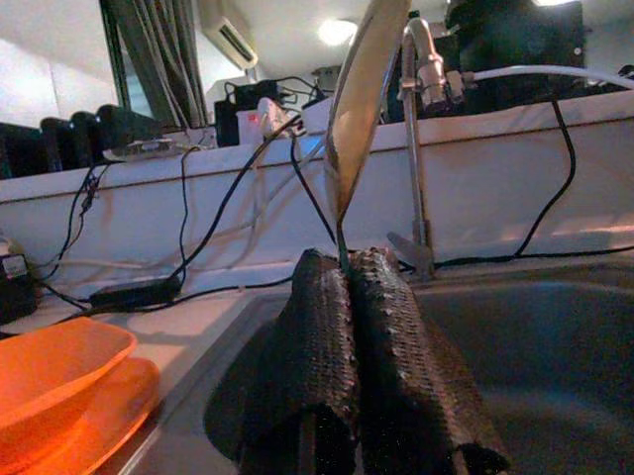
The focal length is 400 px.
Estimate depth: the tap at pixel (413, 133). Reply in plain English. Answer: The tap at pixel (413, 133) has a depth from the camera of 21.2 inches.
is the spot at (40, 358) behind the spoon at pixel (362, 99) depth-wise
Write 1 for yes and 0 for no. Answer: 1
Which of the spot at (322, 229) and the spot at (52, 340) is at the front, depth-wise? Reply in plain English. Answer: In the comparison between the spot at (322, 229) and the spot at (52, 340), the closer to the camera is the spot at (52, 340).
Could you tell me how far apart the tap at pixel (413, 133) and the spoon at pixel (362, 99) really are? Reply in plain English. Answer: Measured in 3D, the distance from the tap at pixel (413, 133) to the spoon at pixel (362, 99) is 18.4 inches.
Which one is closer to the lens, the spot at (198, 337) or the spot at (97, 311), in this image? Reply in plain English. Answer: For the spot at (198, 337) versus the spot at (97, 311), closer to the camera is the spot at (198, 337).
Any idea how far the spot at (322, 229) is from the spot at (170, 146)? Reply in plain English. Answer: The straight-line distance between the spot at (322, 229) and the spot at (170, 146) is 10.1 inches.
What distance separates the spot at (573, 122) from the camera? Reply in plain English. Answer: The spot at (573, 122) lies at roughly 21.3 inches from the camera.
